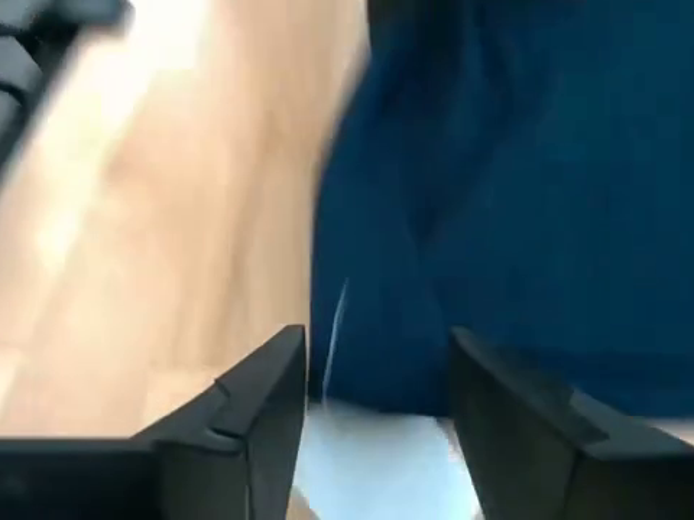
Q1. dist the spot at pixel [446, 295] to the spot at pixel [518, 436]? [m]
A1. 0.080 m

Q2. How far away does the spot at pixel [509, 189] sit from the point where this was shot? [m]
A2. 0.167 m

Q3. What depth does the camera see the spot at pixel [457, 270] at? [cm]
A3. 15.4 cm

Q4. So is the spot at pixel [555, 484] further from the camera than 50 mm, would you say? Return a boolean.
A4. true

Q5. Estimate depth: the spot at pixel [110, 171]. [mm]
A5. 194 mm

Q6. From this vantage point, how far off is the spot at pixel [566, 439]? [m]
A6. 0.061 m

